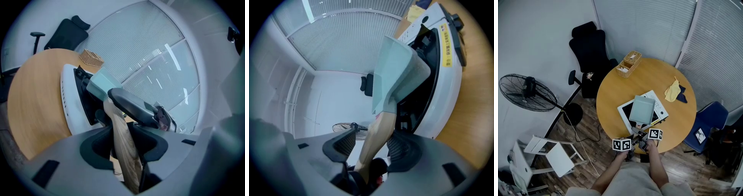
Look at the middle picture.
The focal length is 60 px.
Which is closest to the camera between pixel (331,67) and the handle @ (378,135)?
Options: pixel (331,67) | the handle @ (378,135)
the handle @ (378,135)
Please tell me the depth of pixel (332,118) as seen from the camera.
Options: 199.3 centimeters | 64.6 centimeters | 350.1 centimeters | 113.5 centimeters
113.5 centimeters
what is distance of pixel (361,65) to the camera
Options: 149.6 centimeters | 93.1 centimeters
93.1 centimeters
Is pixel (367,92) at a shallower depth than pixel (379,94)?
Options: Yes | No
No
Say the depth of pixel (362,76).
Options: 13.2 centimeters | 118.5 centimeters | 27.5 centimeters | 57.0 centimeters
118.5 centimeters
